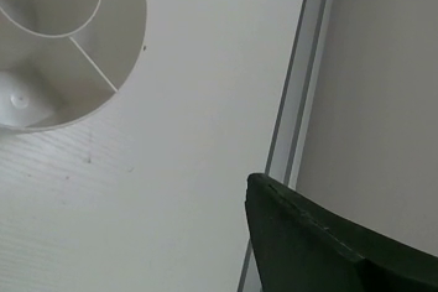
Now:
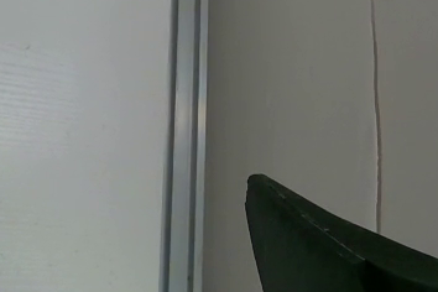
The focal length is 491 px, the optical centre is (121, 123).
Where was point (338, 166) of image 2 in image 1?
out of view
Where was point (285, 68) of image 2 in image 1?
hidden
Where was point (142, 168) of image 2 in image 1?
out of view
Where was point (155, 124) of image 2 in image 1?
[233, 263]
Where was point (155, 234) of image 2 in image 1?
out of view
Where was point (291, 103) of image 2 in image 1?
hidden
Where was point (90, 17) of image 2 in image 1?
[194, 147]
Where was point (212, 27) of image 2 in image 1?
[304, 167]
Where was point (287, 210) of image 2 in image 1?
on the gripper
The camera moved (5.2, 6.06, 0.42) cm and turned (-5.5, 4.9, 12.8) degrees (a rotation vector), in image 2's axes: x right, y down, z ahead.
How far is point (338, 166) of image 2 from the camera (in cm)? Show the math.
Same point in image 1: out of view, so can't triangulate
Depth: about 40.2 cm
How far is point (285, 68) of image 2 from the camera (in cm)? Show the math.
Same point in image 1: hidden, so can't triangulate
Depth: about 45.8 cm
